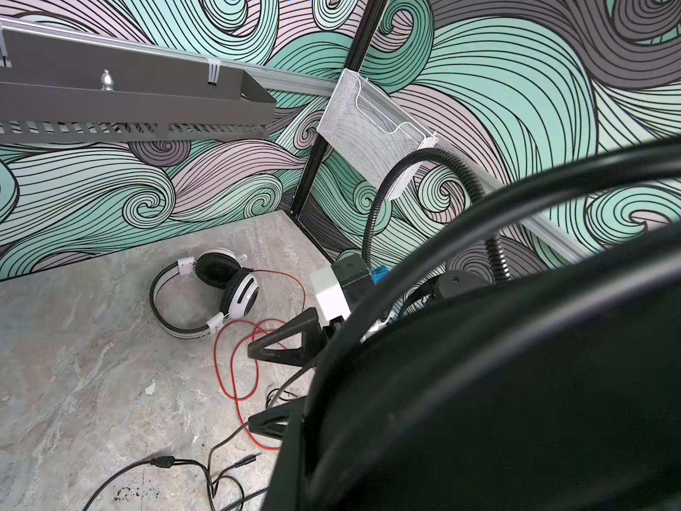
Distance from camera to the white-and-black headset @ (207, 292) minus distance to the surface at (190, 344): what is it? ~9.1 cm.
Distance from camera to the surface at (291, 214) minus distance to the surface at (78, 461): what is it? ~62.8 cm.
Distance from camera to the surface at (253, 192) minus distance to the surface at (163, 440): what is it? ~40.8 cm.
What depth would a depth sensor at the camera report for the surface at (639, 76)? ~50.1 cm.
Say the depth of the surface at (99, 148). ~47.4 cm.
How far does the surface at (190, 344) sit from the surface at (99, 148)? ~37.8 cm.
